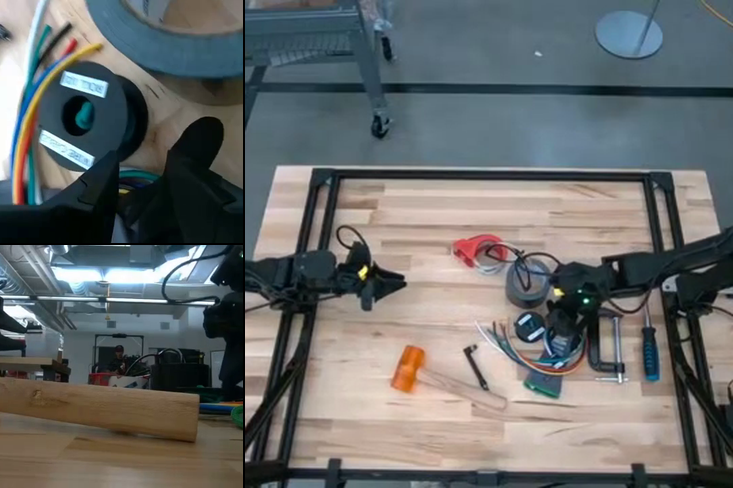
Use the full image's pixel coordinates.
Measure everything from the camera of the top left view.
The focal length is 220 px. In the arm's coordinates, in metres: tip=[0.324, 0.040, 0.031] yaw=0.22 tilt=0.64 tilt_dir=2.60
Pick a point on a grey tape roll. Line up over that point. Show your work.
Grey tape roll: pixel (214, 40)
Where the gripper would land: (165, 152)
Gap right in the picture ≈ 0.037 m
Gap up in the picture ≈ 0.038 m
Picture right, in the arm's axes = (cos(yaw), sin(yaw)) = (cos(0.22), sin(0.22)) = (0.976, 0.218)
Picture up, in the arm's axes = (-sin(yaw), cos(yaw)) = (-0.218, 0.976)
Move = gap right * picture right + gap up * picture up = 0.037 * (0.976, 0.218) + 0.038 * (-0.218, 0.976) = (0.028, 0.045) m
Goal = tip + move = (0.324, 0.040) + (0.028, 0.045) = (0.352, 0.085) m
Length of the move = sqrt(0.028^2 + 0.045^2) = 0.053 m
Lined up before moving (within 0.02 m)? 0.053 >= 0.02, so no
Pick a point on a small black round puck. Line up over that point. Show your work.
Small black round puck: pixel (89, 121)
Where the gripper would land: (165, 152)
Gap right in the picture ≈ -0.038 m
Gap up in the picture ≈ 0.019 m
Picture right, in the arm's axes = (cos(yaw), sin(yaw)) = (cos(0.22), sin(0.22)) = (0.976, 0.218)
Picture up, in the arm's axes = (-sin(yaw), cos(yaw)) = (-0.218, 0.976)
Move = gap right * picture right + gap up * picture up = -0.038 * (0.976, 0.218) + 0.019 * (-0.218, 0.976) = (-0.041, 0.010) m
Goal = tip + move = (0.324, 0.040) + (-0.041, 0.010) = (0.283, 0.050) m
Length of the move = sqrt((-0.041)^2 + 0.010^2) = 0.042 m
Lined up before moving (within 0.02 m)? 0.042 >= 0.02, so no
